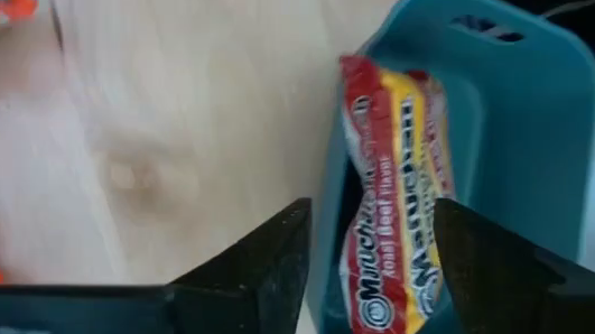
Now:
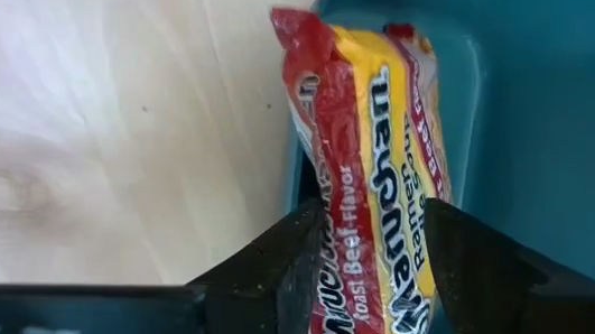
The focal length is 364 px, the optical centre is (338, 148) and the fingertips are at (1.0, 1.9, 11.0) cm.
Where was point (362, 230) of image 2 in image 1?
[394, 204]
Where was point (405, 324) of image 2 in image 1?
[420, 280]
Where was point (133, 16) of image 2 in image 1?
[228, 55]
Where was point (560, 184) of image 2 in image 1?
[542, 195]
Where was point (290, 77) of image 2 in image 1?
[350, 98]
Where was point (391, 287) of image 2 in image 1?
[411, 249]
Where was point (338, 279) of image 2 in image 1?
[374, 241]
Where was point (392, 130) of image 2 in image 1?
[414, 139]
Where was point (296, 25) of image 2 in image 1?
[355, 69]
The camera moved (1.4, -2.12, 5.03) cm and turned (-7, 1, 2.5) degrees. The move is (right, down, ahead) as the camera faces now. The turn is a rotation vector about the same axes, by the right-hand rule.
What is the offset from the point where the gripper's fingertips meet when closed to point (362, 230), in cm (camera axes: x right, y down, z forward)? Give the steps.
In image 1: (394, 204)
Lens distortion: small
Corrected for the turn = (394, 204) rotated by (7, -1, -2.5) degrees = (388, 157)
Shift in y = 157 - 230 = -73 px
Pixels from centre = 157 - 148 = 9 px
Depth = (focal length × move down - pixels from centre × move ahead) / shift = (364 × (-2.12) - 9 × 5.03) / (-73) = (-771.68 - 45.27) / (-73) = -816.95 / (-73) = 11.2 cm
Right of the camera = (x - centre x) × depth / focal length = (362 - 338) × 11.2 / 364 = 0.7 cm
Down from the camera = (y - centre y) × depth / focal length = (230 - 148) × 11.2 / 364 = 2.5 cm
From the fingertips = (right, down, depth) - fingertips = (0.7, 2.5, 11.2) - (1.0, 1.9, 11.0) = (-0.3, 0.6, 0.2) cm
Would closing now pinch that exact spot? yes
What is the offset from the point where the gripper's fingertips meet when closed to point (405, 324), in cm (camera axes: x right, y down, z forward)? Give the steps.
In image 1: (420, 280)
Lens distortion: small
Corrected for the turn = (420, 280) rotated by (7, -1, -2.5) degrees = (415, 228)
Shift in y = 228 - 324 = -96 px
Pixels from centre = 228 - 148 = 80 px
Depth = (focal length × move down - pixels from centre × move ahead) / shift = (364 × (-2.12) - 80 × 5.03) / (-96) = (-771.68 - 402.4) / (-96) = -1174.08 / (-96) = 12.2 cm
Right of the camera = (x - centre x) × depth / focal length = (405 - 338) × 12.2 / 364 = 2.2 cm
Down from the camera = (y - centre y) × depth / focal length = (324 - 148) × 12.2 / 364 = 5.9 cm
From the fingertips = (right, down, depth) - fingertips = (2.2, 5.9, 12.2) - (1.0, 1.9, 11.0) = (1.2, 4.0, 1.2) cm
Would closing now pinch that exact spot? no
